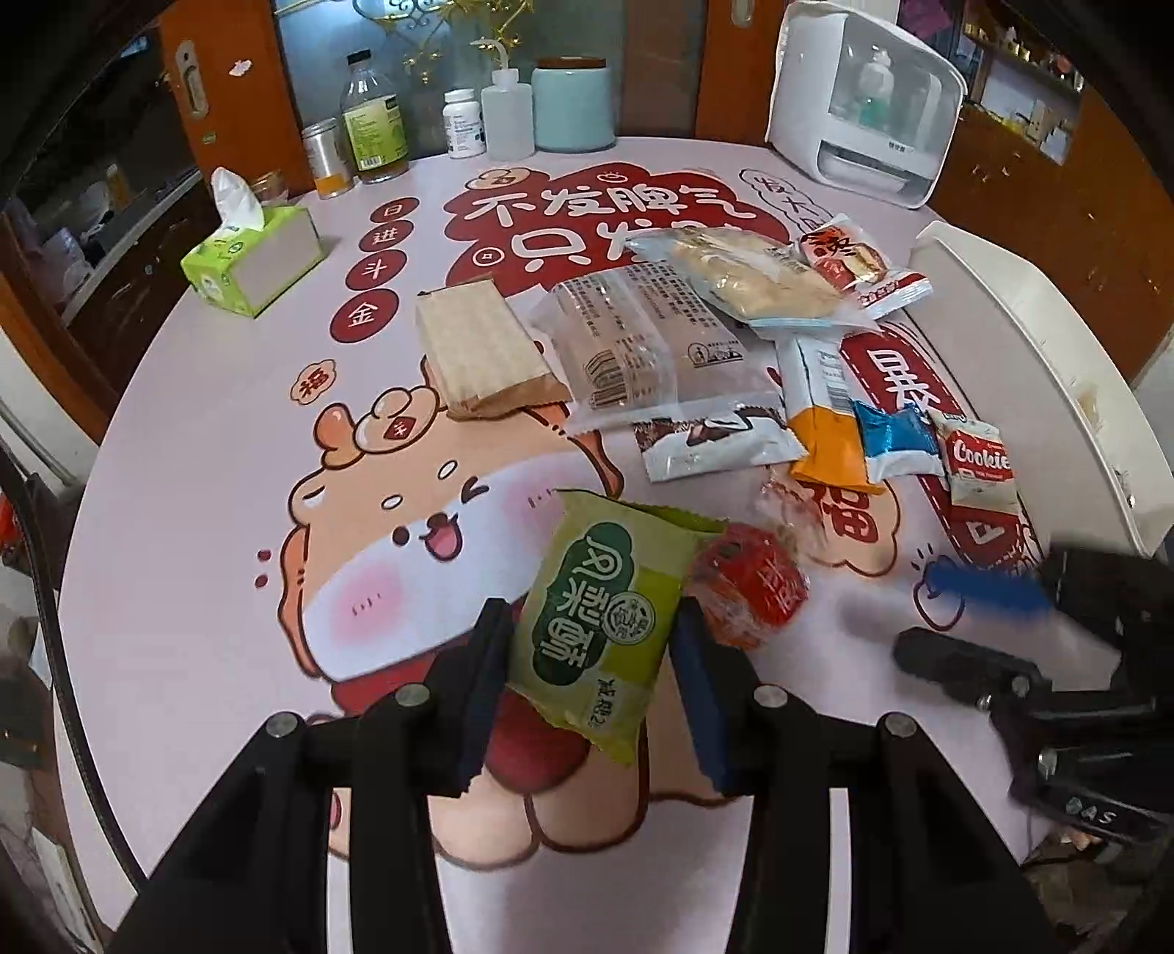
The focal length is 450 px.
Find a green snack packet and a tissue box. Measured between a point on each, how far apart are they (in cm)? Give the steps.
Green snack packet: at (602, 630), depth ≈ 11.0 cm
Tissue box: at (249, 257), depth ≈ 25.6 cm
Offset across the image ≈ 36.4 cm
Depth offset = 25.6 - 11.0 = 14.6 cm
Distance = sqrt(offset across the image^2 + depth offset^2) = sqrt(36.4^2 + 14.6^2) = 39.2 cm
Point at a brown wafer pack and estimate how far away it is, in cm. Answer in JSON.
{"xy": [483, 352], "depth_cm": 23.8}
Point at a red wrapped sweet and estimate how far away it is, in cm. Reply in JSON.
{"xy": [748, 587], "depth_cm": 15.5}
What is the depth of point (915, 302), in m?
0.283
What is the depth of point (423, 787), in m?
0.061
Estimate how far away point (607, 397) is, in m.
0.201
